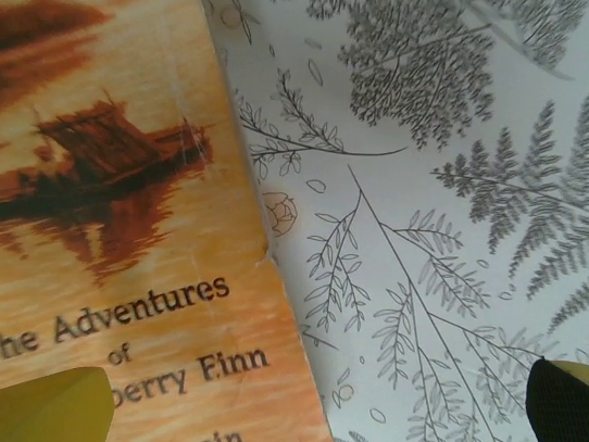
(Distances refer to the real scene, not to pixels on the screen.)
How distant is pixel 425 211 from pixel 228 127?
0.080 metres

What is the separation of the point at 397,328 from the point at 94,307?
0.341ft

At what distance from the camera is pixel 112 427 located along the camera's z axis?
5.02 inches

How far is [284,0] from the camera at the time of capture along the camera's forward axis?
0.143 meters

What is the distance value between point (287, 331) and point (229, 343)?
0.69 inches

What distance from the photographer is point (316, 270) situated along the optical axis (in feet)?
0.502

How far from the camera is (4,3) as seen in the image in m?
0.112

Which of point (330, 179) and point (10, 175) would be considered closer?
point (10, 175)

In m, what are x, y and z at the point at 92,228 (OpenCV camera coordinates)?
(-0.056, 0.002, 0.121)

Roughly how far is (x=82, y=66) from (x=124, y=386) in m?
0.091

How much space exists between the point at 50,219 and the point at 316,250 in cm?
8.3

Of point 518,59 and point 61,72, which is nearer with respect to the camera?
point 61,72

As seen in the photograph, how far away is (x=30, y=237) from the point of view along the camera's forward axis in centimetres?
12.0

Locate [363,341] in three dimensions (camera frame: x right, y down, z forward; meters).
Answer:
(0.026, 0.045, 0.157)

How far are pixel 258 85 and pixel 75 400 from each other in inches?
4.20

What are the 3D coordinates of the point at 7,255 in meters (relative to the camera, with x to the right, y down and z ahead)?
(-0.080, 0.010, 0.120)

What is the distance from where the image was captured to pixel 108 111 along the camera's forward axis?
0.117m

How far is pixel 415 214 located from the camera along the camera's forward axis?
6.11 inches

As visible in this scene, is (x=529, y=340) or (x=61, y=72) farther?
(x=529, y=340)

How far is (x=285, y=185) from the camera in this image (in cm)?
14.9

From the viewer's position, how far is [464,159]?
0.510 ft
